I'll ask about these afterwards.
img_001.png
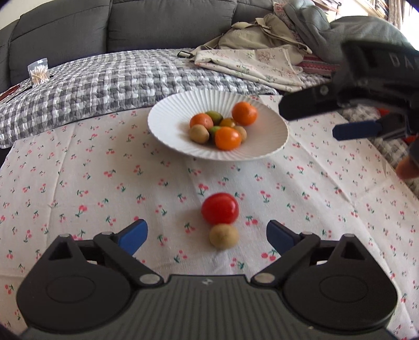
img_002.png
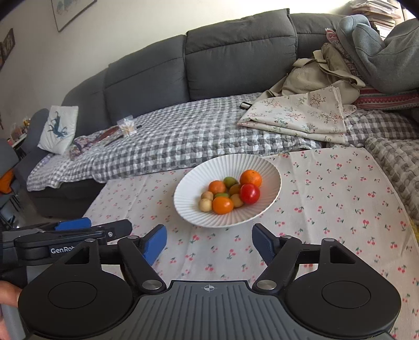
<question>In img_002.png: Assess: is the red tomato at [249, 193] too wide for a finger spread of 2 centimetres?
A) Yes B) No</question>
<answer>A) Yes</answer>
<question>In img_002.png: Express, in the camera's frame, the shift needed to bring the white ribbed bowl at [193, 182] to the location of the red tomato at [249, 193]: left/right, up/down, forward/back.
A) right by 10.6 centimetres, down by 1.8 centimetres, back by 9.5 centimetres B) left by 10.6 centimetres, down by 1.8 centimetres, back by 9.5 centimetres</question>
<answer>A) right by 10.6 centimetres, down by 1.8 centimetres, back by 9.5 centimetres</answer>
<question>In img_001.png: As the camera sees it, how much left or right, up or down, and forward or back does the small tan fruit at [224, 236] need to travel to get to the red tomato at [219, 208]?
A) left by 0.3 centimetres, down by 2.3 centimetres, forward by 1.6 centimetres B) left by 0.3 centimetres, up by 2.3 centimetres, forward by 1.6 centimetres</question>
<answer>B) left by 0.3 centimetres, up by 2.3 centimetres, forward by 1.6 centimetres</answer>
